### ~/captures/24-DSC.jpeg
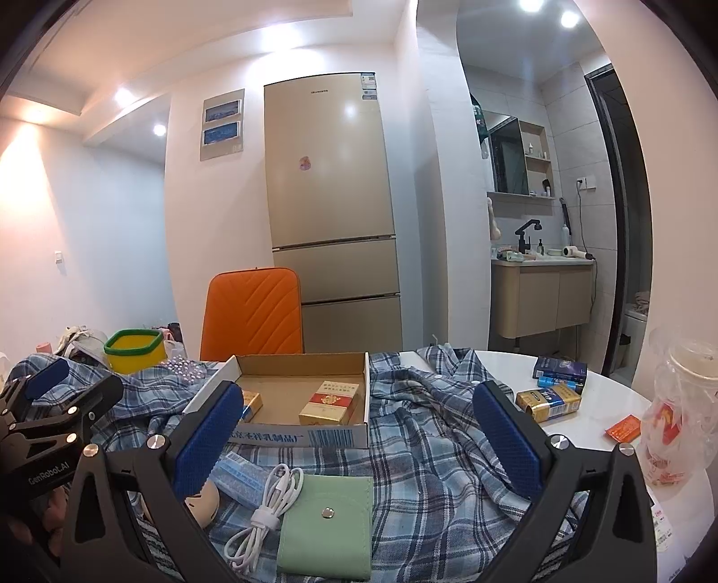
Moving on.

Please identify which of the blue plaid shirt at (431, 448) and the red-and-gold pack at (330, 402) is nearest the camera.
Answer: The blue plaid shirt
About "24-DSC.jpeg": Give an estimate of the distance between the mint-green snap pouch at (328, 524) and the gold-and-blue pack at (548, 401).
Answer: 28.9 centimetres
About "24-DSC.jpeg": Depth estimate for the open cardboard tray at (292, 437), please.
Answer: 27.9 centimetres
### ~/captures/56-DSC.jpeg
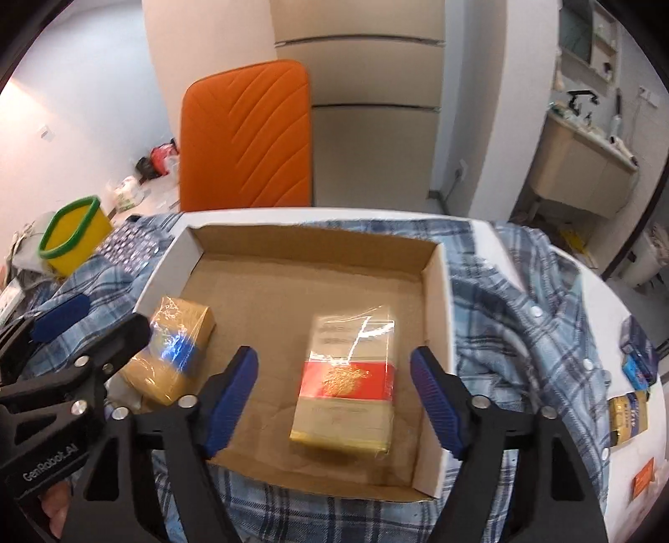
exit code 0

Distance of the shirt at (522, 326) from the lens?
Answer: 15.8 centimetres
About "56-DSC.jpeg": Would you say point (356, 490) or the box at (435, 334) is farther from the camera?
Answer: The box at (435, 334)
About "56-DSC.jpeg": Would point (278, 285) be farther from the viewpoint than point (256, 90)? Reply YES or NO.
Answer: NO
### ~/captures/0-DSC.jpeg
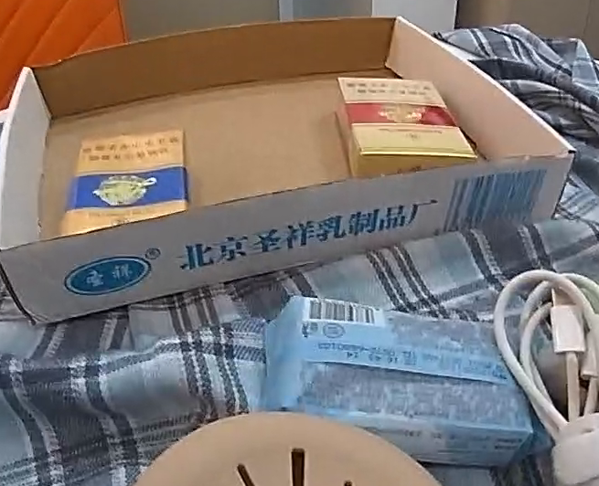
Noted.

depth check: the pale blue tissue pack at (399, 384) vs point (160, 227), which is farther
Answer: Point (160, 227)
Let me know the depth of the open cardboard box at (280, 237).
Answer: 20.7 centimetres
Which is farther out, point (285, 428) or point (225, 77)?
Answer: Point (225, 77)
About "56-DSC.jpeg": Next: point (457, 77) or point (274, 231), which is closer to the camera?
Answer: Point (274, 231)
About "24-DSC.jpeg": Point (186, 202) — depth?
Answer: 149.0 centimetres
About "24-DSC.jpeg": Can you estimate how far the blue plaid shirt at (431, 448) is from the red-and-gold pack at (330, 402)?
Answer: 14.4 centimetres
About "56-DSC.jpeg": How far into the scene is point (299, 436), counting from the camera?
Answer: 12.5 centimetres
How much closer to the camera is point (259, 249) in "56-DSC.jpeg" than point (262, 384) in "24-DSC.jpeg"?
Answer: 19.9 centimetres
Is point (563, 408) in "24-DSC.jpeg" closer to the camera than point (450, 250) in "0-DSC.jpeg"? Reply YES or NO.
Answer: NO
